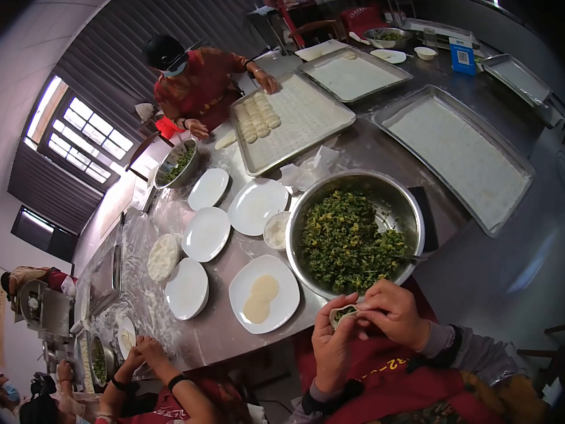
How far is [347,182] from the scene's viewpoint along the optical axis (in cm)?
54.4

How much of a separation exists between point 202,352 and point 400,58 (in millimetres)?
1357

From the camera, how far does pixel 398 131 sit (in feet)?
1.824

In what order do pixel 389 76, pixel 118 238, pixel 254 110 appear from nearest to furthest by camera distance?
pixel 389 76, pixel 254 110, pixel 118 238

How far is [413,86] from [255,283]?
0.844 m

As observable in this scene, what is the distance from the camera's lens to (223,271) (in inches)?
23.54

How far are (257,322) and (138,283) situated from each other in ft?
2.002

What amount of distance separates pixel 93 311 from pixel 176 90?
1.294 m

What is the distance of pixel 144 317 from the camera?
0.638 meters

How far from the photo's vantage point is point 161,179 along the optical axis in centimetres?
91.2

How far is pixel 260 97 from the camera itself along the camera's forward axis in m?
0.897

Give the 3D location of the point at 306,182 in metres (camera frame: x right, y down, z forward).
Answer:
(0.064, -0.080, 0.586)

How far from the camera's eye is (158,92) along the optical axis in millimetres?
835

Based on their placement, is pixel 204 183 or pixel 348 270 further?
pixel 204 183

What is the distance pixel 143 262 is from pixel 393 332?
91.8 cm

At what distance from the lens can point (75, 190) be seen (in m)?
2.365

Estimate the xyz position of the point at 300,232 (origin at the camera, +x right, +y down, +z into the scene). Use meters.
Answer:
(0.041, 0.045, 0.494)

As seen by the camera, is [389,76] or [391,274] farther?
[389,76]

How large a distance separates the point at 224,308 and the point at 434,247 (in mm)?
552

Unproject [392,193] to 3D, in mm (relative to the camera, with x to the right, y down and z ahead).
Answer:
(243, -44, 438)

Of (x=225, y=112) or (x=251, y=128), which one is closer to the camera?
(x=251, y=128)

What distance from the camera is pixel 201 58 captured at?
0.807 m

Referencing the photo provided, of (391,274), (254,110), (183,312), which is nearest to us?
(391,274)
